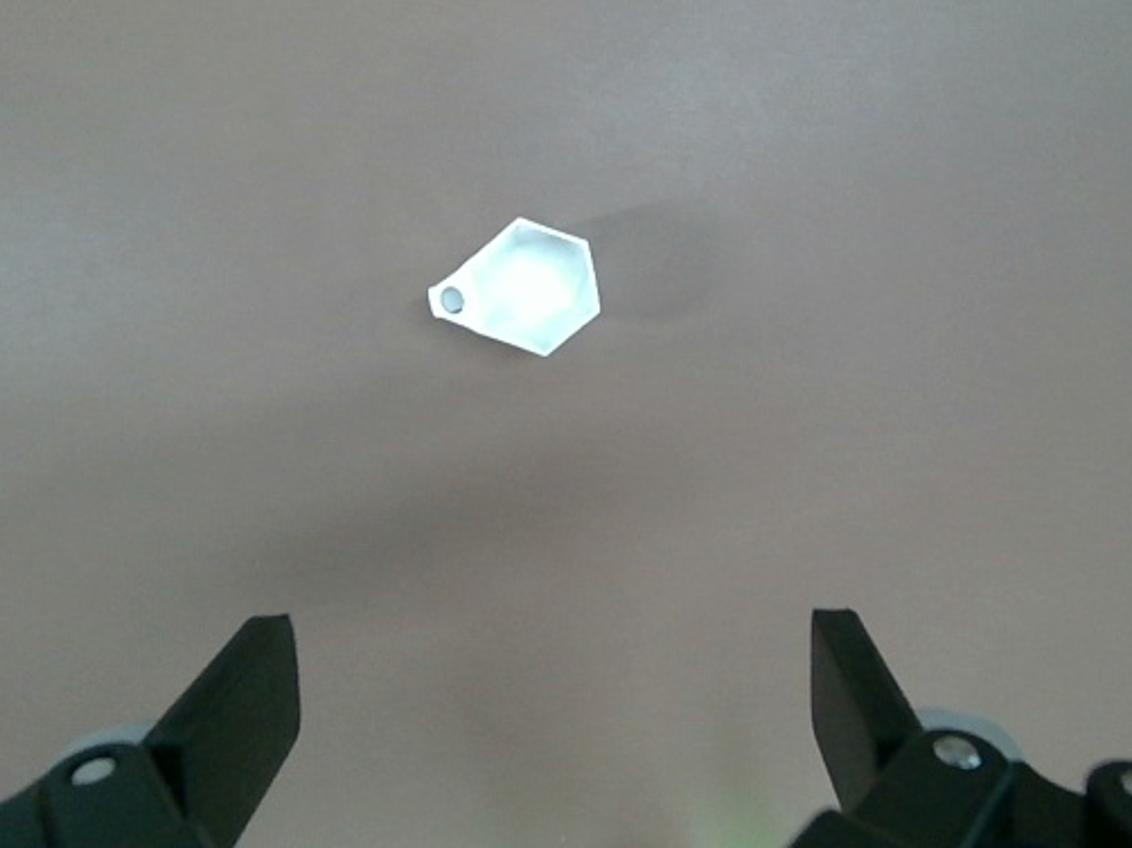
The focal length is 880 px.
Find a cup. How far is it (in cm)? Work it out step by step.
Location: (519, 287)
Opposite edges: (477, 332), (587, 242)
Span in the image = √((587 − 477)² + (332 − 242)²) = 142 px
Physical span ≈ 9.7 cm
Depth = focal length × physical span / span in the image = 880 × 9.7 / 142 = 60.1 cm
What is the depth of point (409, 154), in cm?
62.3
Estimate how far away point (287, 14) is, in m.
0.611
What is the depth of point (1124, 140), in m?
0.609
